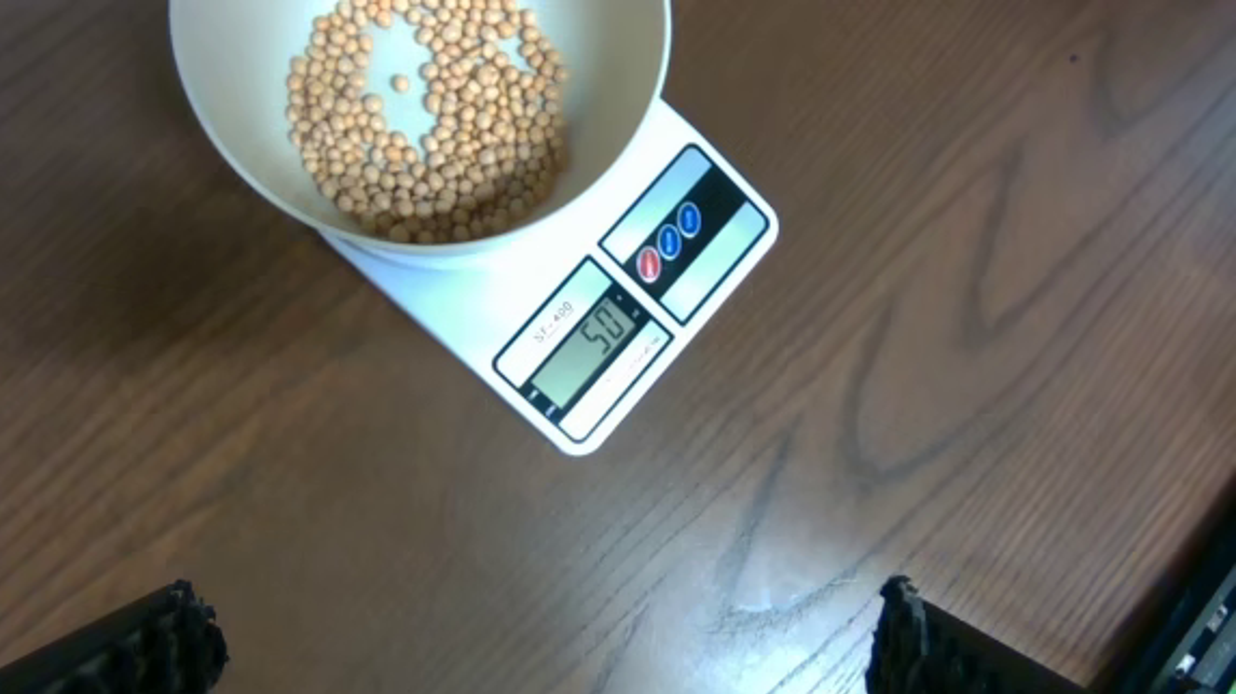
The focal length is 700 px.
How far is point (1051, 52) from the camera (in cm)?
37.0
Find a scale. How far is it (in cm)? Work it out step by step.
Pixel: (605, 294)
Edge pixels: (453, 351), (671, 109)
Span in the image = √((671 − 453)² + (351 − 109)²) = 326 px
Real span ≈ 15.0 cm
Depth = focal length × real span / span in the image = 700 × 15.0 / 326 = 32.2 cm
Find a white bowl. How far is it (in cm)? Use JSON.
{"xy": [240, 39], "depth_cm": 25.4}
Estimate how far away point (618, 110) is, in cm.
25.9
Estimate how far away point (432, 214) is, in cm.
28.6
